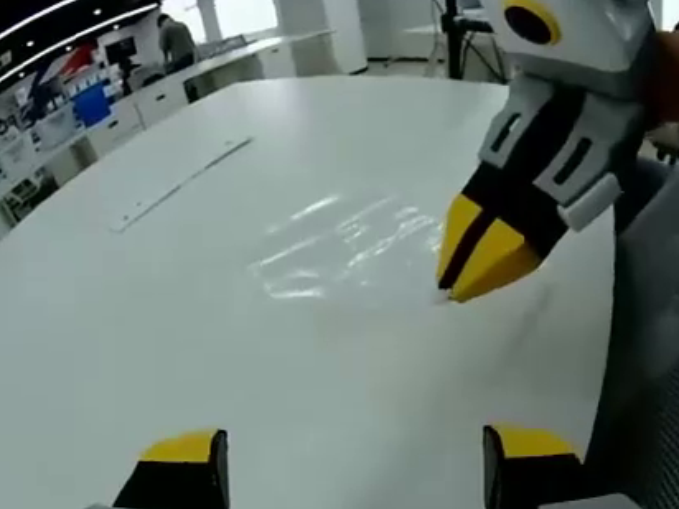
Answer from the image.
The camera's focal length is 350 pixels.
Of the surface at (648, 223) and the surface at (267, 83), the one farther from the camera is the surface at (267, 83).
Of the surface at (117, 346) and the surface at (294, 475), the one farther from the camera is the surface at (117, 346).
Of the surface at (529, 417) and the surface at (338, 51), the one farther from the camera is the surface at (338, 51).
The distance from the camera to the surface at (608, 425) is 0.15 m.
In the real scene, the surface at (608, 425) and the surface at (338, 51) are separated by 4.72 m, point to point.
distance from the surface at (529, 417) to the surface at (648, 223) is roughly 0.23 m
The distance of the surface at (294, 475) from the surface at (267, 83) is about 1.14 m.
